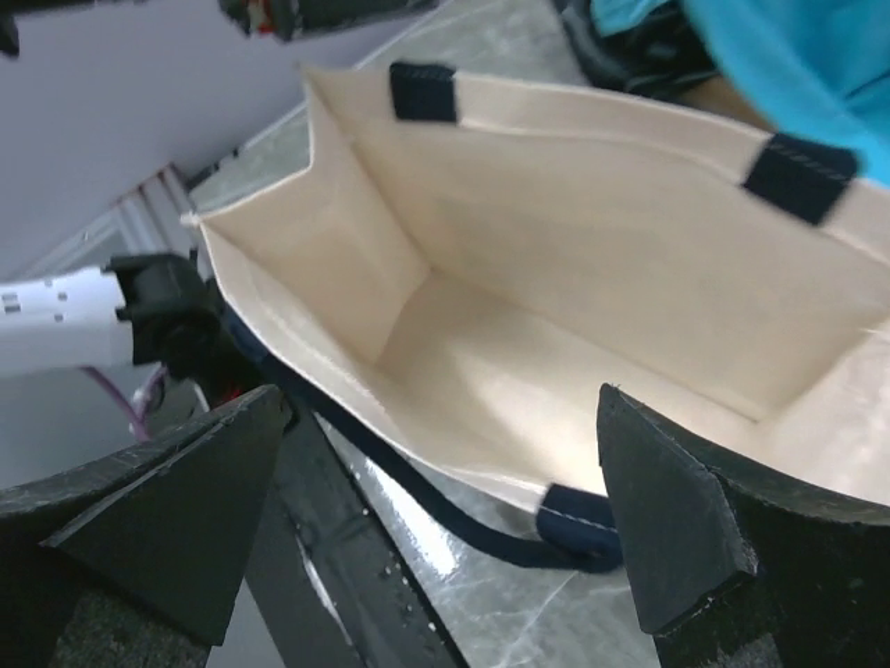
[request] What distance lies between the canvas bag at (490, 249) and the tips of the gripper? Reply in plain English.
[reply] It measures 29.6cm.
[request] sideways offset the strap at (801, 174) vs gripper
Reply in plain English.
[reply] My estimate is 14.9cm to the right.
[request] How far in front of the tool tip does the strap at (801, 174) sit along the gripper's axis, ignoring sideways offset? Reply in plain English.
[reply] 11.5cm from the fingertips.
